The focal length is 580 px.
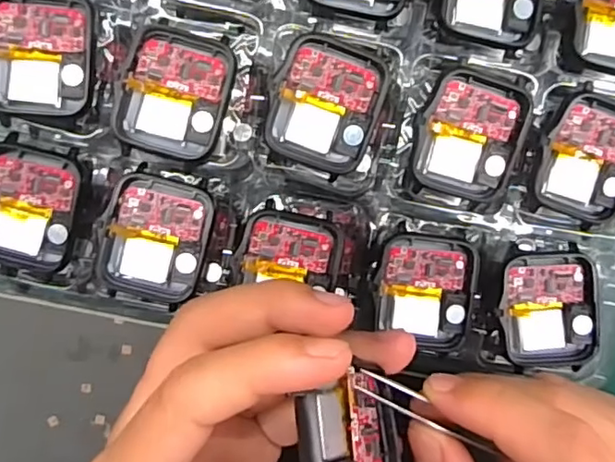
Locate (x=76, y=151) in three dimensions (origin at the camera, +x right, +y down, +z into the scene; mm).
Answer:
(-83, -29, 207)

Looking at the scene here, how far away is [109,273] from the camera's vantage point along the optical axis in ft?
0.69

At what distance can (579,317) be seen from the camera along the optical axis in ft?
0.72

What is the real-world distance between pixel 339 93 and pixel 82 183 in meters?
0.10

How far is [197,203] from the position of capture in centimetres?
21.0

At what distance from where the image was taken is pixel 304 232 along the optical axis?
21.4cm

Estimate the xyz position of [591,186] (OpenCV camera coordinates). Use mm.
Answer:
(106, -17, 215)

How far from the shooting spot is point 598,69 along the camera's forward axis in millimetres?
216

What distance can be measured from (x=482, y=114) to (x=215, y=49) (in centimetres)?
9.7

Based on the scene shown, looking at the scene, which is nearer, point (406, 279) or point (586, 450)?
point (586, 450)

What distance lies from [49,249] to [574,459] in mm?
184

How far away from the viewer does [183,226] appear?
0.693 feet

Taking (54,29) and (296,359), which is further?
(54,29)

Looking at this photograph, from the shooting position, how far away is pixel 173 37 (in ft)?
0.66

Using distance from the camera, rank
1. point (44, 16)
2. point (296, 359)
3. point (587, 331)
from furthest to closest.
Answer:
point (587, 331)
point (44, 16)
point (296, 359)

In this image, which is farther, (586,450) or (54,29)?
(54,29)

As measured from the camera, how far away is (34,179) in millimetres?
207

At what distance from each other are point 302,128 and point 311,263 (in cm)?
5.0

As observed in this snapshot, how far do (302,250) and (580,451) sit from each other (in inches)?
4.29

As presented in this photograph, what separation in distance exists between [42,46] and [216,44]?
60 mm

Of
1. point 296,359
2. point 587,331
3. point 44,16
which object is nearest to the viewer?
point 296,359

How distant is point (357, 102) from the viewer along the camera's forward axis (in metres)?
0.20

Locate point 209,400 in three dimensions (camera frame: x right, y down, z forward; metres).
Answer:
(-0.025, 0.044, 0.149)
